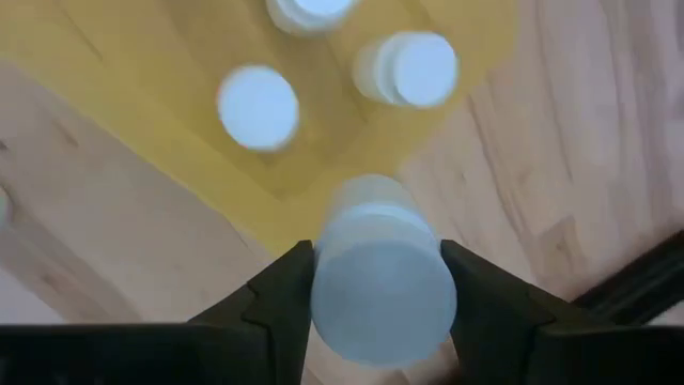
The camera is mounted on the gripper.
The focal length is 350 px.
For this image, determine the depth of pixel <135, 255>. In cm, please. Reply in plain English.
Looking through the camera, pixel <135, 255> is about 24.0 centimetres away.
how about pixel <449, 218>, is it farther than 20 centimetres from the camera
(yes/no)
yes
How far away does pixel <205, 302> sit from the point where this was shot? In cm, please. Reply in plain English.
The depth of pixel <205, 302> is 26.4 centimetres.
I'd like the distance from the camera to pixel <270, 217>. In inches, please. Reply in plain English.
The camera is separated from pixel <270, 217> by 10.1 inches.
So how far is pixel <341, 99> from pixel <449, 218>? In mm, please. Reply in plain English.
Measured in 3D, the distance from pixel <341, 99> to pixel <449, 218> is 137 millimetres.
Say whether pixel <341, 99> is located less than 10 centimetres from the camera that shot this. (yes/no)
no
